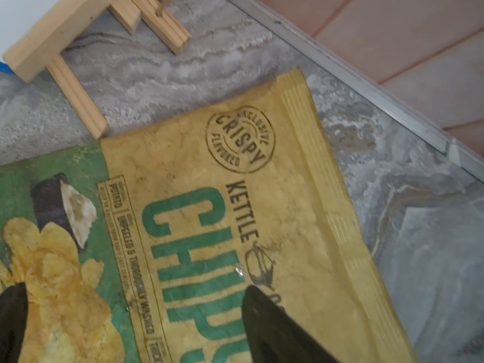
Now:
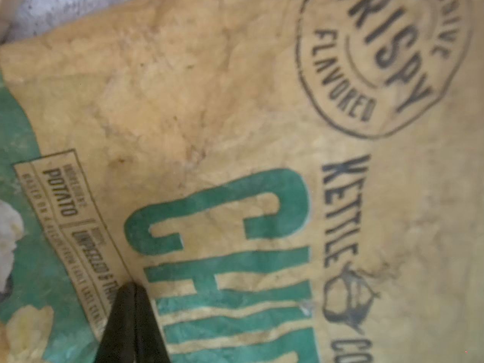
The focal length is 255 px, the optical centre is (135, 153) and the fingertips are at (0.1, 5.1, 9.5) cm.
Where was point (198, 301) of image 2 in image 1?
[181, 271]
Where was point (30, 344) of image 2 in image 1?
[91, 279]
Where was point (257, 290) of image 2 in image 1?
[210, 258]
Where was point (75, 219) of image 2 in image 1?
[120, 209]
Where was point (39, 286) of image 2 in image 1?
[98, 250]
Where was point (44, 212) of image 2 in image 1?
[106, 206]
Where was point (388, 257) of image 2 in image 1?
[274, 239]
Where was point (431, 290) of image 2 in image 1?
[303, 261]
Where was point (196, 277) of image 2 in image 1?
[179, 253]
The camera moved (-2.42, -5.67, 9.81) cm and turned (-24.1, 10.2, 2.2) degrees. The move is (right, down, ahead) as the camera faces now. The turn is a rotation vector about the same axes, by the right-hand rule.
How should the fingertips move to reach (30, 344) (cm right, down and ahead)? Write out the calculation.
Match in image 1: (91, 279)
Lens distortion: small
Corrected for the turn = (91, 279) rotated by (24.1, -10.2, -2.2) degrees = (52, 167)
Disparity in y = 167 - 344 = -177 px
Pixels from centre = 167 - 153 = 14 px
Depth = (focal length * move down - pixels from centre * move ahead) / disparity = (255 * (-5.67) - 14 * 9.81) / (-177) = (-1445.85 - 137.34) / (-177) = -1583.19 / (-177) = 8.9 cm
Right of the camera ≈ -3.7 cm
Down from the camera ≈ 6.2 cm
From the fingertips = (right, down, depth) - fingertips = (-3.7, 6.2, 8.9) - (0.1, 5.1, 9.5) = (-3.8, 1.1, -0.6) cm
Would the fingertips close on that exact spot? maybe
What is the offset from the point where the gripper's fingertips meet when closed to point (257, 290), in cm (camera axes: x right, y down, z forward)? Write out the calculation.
Match in image 1: (210, 258)
Lens distortion: small
Corrected for the turn = (210, 258) rotated by (24.1, -10.2, -2.2) degrees = (160, 142)
Disparity in y = 142 - 290 = -148 px
Pixels from centre = 142 - 153 = -11 px
Depth = (focal length * move down - pixels from centre * move ahead) / disparity = (255 * (-5.67) - (-11) * 9.81) / (-148) = (-1445.85 - (-107.91)) / (-148) = -1337.94 / (-148) = 9.0 cm
Right of the camera ≈ 4.3 cm
Down from the camera ≈ 4.5 cm
From the fingertips = (right, down, depth) - fingertips = (4.3, 4.5, 9.0) - (0.1, 5.1, 9.5) = (4.2, -0.6, -0.5) cm
Would the fingertips close on that exact spot? maybe
